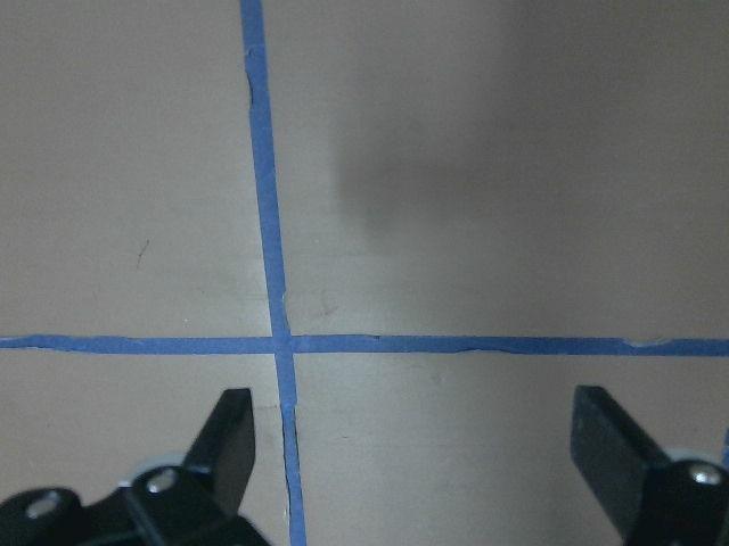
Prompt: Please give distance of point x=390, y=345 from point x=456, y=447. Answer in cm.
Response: 7.1

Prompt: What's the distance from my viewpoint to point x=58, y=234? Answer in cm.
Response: 27.7

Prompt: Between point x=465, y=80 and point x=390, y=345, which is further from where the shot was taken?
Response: point x=390, y=345

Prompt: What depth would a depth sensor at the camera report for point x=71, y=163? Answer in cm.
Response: 26.5

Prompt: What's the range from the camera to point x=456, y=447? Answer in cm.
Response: 29.6

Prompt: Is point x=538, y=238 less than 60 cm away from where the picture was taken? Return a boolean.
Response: true

